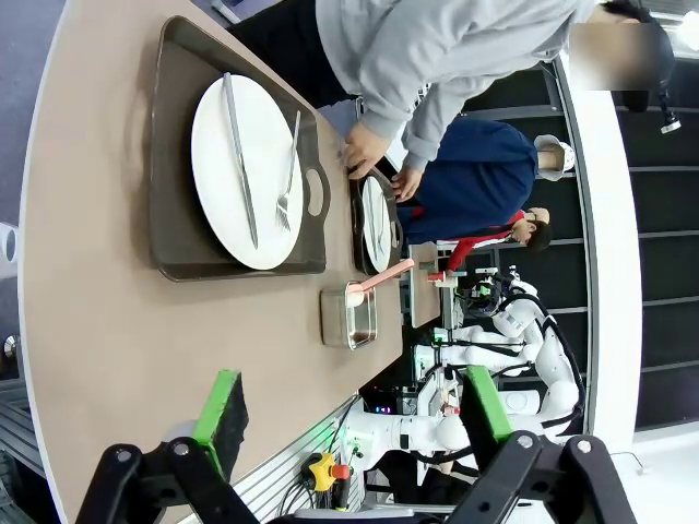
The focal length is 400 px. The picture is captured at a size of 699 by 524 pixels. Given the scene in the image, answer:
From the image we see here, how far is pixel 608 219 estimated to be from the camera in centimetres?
344.5

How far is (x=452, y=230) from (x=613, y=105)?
3.080m

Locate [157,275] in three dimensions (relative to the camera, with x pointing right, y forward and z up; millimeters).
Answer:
(-185, 357, -7)

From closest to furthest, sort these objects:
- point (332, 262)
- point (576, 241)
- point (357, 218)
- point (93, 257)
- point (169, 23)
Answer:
point (93, 257), point (169, 23), point (332, 262), point (357, 218), point (576, 241)

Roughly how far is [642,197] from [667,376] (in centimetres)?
194.9

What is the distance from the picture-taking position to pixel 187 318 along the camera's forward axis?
390mm

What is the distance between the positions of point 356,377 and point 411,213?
151.1 centimetres

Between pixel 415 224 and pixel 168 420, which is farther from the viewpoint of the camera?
pixel 415 224

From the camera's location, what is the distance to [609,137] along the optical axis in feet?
11.225

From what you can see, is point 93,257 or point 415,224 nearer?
point 93,257

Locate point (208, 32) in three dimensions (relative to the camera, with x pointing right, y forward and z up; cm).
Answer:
(-17.8, 42.2, 30.1)

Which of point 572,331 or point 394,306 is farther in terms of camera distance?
point 572,331

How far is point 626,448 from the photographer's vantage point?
320.6 centimetres

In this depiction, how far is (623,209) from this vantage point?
3.384 m

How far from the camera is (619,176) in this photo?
11.132ft

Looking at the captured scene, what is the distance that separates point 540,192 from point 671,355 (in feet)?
7.677

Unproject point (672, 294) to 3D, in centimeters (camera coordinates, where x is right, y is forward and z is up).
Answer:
(342.0, 318.9, -27.6)

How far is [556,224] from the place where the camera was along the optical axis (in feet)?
12.351

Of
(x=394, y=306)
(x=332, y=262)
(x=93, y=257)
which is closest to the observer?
(x=93, y=257)

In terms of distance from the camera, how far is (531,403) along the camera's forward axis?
4150 millimetres

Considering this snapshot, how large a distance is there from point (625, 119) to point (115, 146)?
468.0cm

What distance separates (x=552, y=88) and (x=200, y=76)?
4.627m

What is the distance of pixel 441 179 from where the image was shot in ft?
6.636
